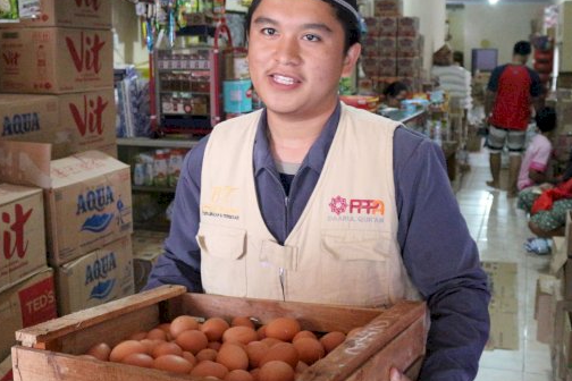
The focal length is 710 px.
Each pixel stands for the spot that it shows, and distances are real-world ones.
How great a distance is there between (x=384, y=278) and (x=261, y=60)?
54 cm

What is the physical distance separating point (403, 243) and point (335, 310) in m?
0.28

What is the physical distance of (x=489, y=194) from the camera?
8948 mm

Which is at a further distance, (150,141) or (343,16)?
(150,141)

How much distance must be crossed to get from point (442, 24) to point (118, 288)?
1676cm

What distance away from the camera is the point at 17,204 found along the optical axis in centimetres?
281

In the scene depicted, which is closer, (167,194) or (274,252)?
(274,252)

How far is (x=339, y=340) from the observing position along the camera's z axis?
1264 millimetres

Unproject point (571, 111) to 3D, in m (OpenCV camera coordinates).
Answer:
(4.10, -1.13, 10.07)

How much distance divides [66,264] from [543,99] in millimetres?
10013

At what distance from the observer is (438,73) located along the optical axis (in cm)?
1320

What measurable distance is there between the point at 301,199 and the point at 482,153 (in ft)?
38.3

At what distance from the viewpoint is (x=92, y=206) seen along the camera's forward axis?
128 inches

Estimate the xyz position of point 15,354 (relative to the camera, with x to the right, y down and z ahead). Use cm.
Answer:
(-43, 26, 117)

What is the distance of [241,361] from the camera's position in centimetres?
120

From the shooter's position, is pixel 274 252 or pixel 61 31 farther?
pixel 61 31

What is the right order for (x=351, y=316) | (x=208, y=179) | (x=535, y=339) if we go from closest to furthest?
(x=351, y=316) < (x=208, y=179) < (x=535, y=339)

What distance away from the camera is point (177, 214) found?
1765 millimetres

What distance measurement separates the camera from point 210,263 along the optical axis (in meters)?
1.65

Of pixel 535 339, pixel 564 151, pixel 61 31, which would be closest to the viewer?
pixel 61 31

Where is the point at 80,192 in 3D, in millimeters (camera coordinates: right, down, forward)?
(-896, 6, 3138)

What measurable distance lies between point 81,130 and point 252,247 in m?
2.29

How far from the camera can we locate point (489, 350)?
4.25m
